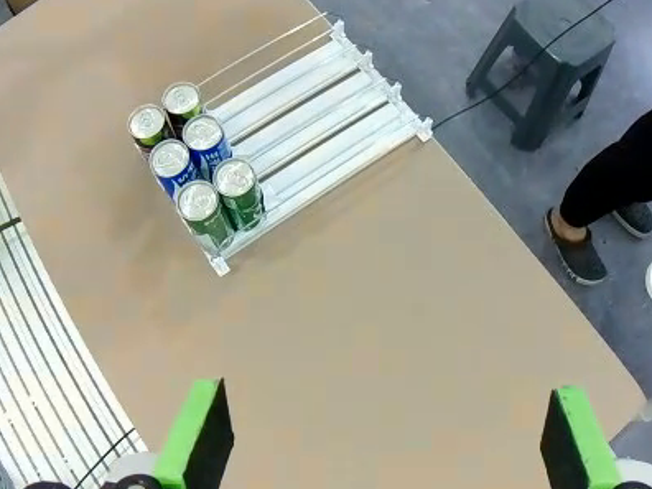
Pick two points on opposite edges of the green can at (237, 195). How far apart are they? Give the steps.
Physical size: about 4.8 cm
Opposite edges: (224, 202), (259, 184)
Size in pixels = sqrt((259 - 224)^2 + (202 - 184)^2) = 39 px
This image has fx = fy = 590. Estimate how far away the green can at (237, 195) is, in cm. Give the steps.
Depth = focal length * physical size / size in pixels = 590 * 4.8 / 39 = 72.6 cm
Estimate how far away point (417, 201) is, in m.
0.854
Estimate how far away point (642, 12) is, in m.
2.173
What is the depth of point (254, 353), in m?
0.771
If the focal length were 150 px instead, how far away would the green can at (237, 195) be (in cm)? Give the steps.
Depth = focal length * physical size / size in pixels = 150 * 4.8 / 39 = 18.5 cm
